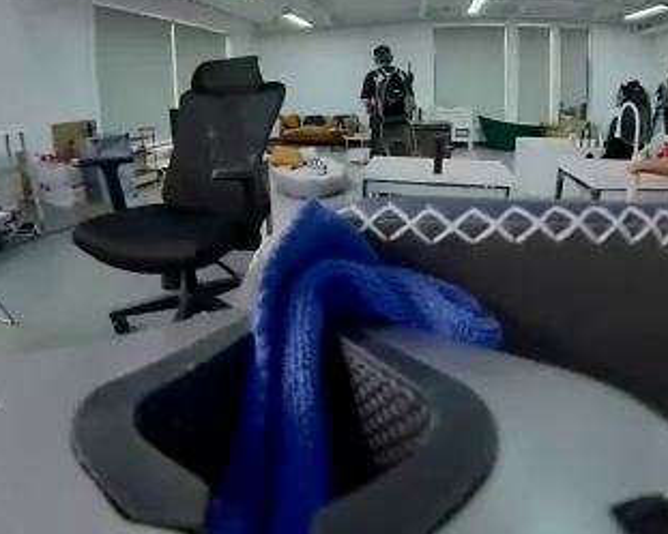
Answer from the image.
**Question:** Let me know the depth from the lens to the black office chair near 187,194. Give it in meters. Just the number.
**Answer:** 1.223

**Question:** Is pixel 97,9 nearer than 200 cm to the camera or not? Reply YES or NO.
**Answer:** NO

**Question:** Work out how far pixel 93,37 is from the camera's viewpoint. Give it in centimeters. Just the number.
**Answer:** 261.7

